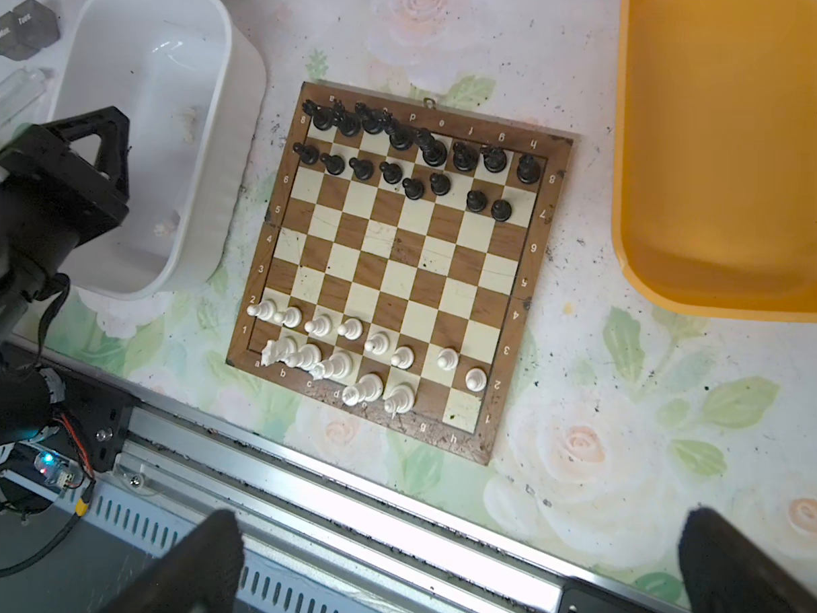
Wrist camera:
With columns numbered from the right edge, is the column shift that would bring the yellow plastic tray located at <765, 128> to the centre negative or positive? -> positive
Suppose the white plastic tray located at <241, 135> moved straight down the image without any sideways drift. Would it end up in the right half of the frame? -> no
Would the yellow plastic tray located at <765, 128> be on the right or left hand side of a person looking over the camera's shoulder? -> right
